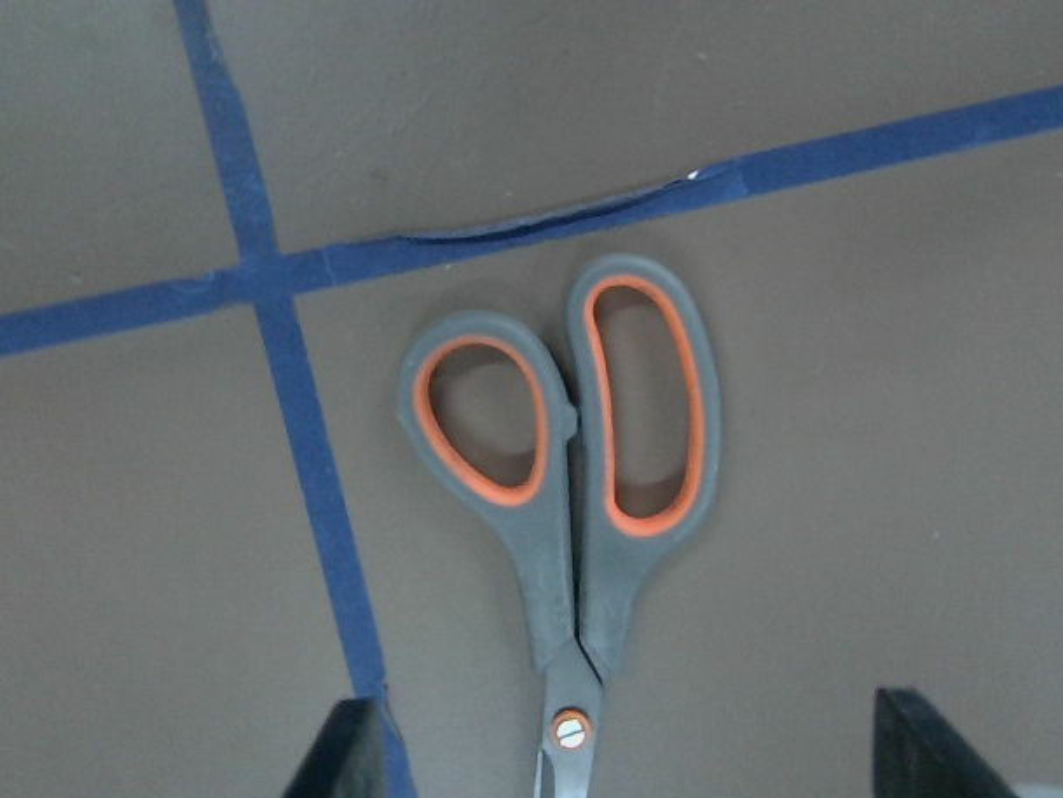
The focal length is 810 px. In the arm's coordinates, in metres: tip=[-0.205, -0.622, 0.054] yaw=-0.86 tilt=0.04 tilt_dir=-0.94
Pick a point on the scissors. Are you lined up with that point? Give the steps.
Scissors: at (576, 632)
Going straight down, the gripper lands at: (602, 627)
Gap right in the image: about -0.007 m
Gap up in the image: about -0.002 m
Image right, in the arm's axes = (cos(yaw), sin(yaw)) = (cos(-0.86), sin(-0.86)) = (0.652, -0.758)
Image up, in the arm's axes = (-sin(yaw), cos(yaw)) = (0.758, 0.652)
Move = gap right * image right + gap up * image up = -0.007 * (0.652, -0.758) + (-0.002) * (0.758, 0.652) = (-0.006, 0.004) m
Target = tip + move = (-0.205, -0.622) + (-0.006, 0.004) = (-0.211, -0.618) m
Distance to move = sqrt((-0.006)^2 + 0.004^2) = 0.007 m
Lined up (within 0.02 m)? 0.007 < 0.02, so yes
